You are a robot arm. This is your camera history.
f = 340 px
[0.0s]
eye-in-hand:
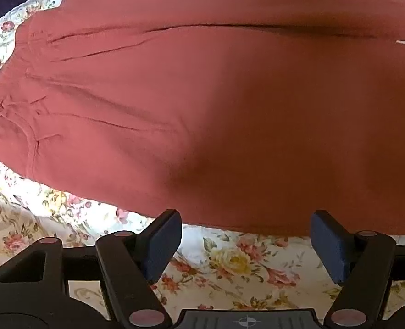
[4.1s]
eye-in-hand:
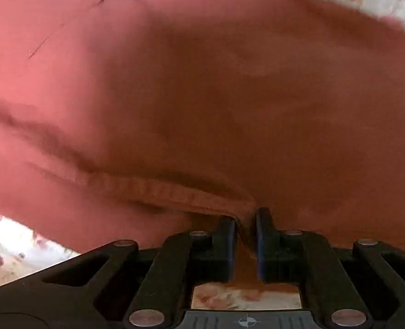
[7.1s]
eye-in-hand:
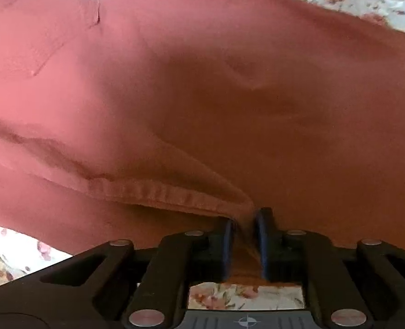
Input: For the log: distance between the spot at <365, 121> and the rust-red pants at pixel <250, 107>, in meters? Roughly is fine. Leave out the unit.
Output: 0.07
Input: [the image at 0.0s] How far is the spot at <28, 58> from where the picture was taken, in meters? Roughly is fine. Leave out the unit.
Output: 0.39
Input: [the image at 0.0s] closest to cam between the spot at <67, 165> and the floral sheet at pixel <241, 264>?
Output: floral sheet at pixel <241, 264>
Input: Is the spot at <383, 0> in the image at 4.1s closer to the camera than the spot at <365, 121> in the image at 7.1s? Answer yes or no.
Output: No
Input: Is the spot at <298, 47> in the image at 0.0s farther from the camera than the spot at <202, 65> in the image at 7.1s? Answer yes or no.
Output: Yes
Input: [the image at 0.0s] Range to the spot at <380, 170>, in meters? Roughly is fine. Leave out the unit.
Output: 0.22
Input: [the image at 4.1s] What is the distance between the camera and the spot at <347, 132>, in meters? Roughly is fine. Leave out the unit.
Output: 0.18
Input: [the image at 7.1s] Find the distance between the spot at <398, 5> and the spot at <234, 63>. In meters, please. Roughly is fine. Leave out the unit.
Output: 0.20
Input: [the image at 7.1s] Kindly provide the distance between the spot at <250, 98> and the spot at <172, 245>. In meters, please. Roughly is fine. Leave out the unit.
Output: 0.11
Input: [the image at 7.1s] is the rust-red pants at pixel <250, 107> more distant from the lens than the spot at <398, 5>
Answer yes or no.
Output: No
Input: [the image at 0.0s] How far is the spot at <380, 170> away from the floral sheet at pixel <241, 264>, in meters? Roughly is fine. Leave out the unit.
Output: 0.12
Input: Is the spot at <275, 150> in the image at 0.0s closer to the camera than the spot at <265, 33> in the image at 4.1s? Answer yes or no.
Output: No
